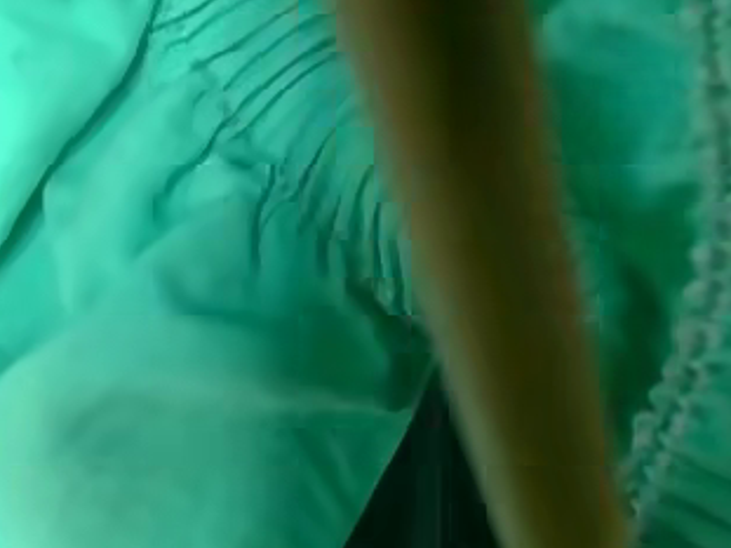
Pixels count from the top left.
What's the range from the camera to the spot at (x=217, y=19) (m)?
It's about 0.106 m away.
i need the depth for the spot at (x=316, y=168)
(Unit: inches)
Roughly 4.1 in.
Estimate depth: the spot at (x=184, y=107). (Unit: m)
It's about 0.106 m away.
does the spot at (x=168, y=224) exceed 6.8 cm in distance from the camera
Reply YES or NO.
YES
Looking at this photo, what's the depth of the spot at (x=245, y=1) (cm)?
Somewhere near 10.5 cm.
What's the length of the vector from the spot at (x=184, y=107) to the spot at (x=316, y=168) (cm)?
Around 1.7 cm, point to point.
